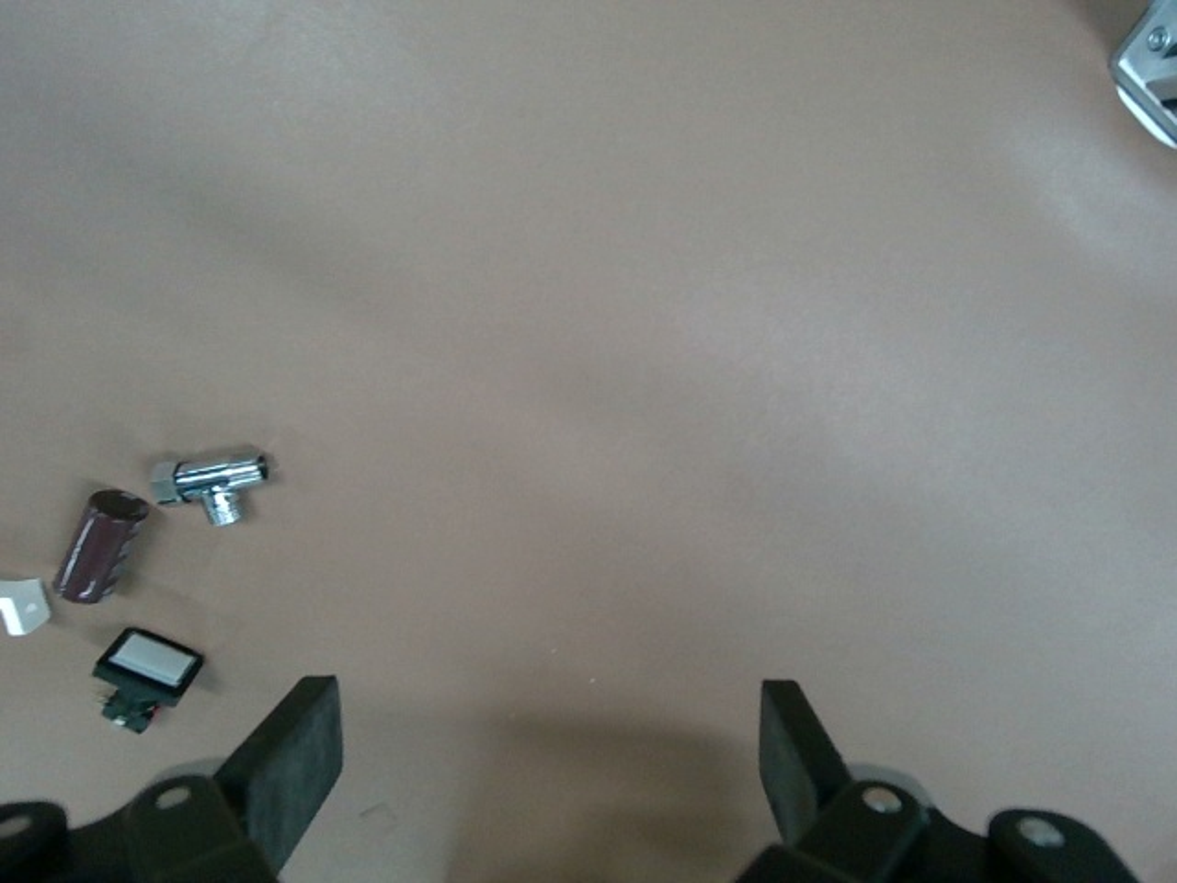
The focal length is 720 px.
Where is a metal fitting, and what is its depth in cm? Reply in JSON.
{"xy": [212, 482], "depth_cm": 39.4}
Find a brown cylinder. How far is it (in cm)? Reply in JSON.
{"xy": [102, 543], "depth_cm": 39.2}
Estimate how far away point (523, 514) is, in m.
0.440
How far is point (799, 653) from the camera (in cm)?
49.3
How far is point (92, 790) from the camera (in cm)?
47.0
